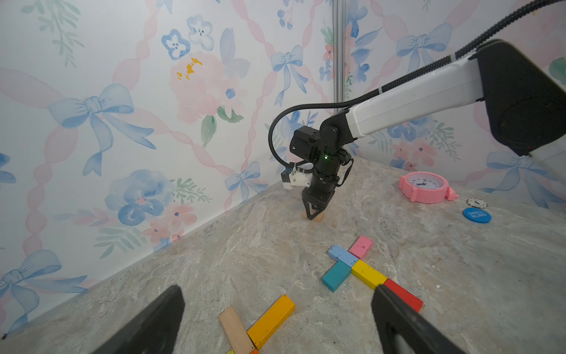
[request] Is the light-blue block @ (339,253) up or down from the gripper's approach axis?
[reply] It's down.
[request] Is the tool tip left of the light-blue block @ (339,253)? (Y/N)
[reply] Y
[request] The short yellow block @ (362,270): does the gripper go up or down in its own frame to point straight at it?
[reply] Move down.
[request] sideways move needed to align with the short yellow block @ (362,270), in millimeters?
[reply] I'd say 169 mm to the right.
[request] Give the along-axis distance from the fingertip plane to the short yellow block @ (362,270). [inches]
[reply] Still 8.5 in.
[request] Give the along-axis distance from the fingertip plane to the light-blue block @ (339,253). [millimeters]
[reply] Roughly 263 mm.
